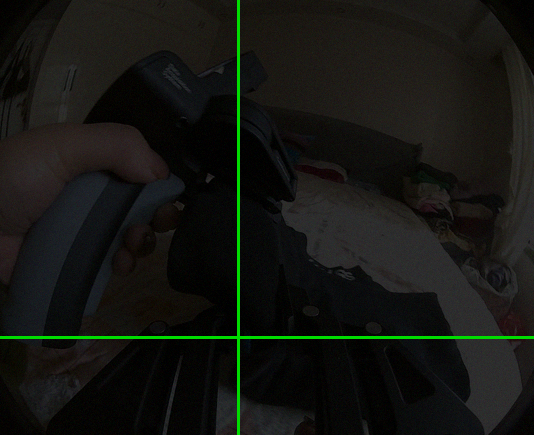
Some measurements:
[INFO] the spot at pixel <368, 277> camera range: 311 mm
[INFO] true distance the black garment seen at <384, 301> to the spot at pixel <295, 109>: 2269 mm
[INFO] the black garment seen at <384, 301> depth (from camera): 257 mm
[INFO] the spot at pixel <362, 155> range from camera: 1733 mm
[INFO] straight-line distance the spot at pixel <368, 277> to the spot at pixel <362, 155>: 1757 mm
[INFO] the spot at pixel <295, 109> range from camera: 2060 mm
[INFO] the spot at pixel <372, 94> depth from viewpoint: 1714 mm
